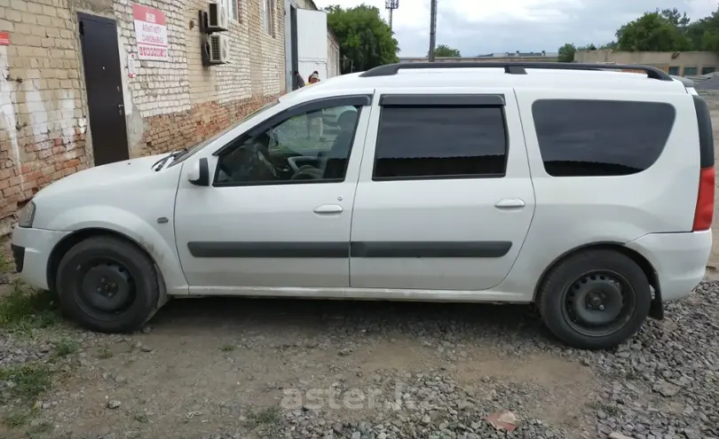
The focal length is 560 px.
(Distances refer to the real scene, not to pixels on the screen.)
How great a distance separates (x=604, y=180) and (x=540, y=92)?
0.69m

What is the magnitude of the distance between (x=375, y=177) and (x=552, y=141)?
3.80 ft

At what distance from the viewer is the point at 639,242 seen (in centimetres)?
352

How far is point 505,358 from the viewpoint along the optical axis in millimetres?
3637

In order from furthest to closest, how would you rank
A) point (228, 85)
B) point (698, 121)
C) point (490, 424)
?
point (228, 85) → point (698, 121) → point (490, 424)

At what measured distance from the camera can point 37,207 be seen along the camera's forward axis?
12.4ft

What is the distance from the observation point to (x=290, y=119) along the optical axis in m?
3.74

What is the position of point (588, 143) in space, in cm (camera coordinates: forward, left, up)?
(358, -146, 49)

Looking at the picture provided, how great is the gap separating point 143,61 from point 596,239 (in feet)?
24.3

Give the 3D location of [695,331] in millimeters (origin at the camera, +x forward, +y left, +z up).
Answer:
(4012, -2399, -798)

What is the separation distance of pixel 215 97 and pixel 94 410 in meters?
10.3

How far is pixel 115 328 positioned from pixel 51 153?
3.28m

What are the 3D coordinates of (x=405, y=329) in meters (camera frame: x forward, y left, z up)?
(3.99, -0.32, -0.78)

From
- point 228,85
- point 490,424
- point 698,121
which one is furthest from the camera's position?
point 228,85

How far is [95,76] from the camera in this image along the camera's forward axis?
23.3 ft

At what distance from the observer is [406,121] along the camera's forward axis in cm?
367

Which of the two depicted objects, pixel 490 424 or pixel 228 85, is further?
pixel 228 85

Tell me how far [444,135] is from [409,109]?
0.28 m

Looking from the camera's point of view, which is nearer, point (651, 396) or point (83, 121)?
point (651, 396)

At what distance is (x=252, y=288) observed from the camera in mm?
3807

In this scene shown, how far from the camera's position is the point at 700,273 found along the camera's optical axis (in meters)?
3.63

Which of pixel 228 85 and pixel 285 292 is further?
pixel 228 85

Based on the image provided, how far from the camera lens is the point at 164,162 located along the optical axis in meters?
4.05
